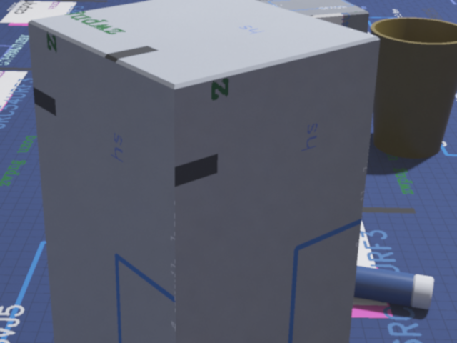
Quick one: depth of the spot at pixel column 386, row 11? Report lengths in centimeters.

Approx. 107.2cm

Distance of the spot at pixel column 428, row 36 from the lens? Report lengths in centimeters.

Approx. 66.4cm

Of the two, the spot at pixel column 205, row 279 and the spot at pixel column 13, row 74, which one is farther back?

The spot at pixel column 13, row 74

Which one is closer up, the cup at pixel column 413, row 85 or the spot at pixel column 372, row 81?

The spot at pixel column 372, row 81

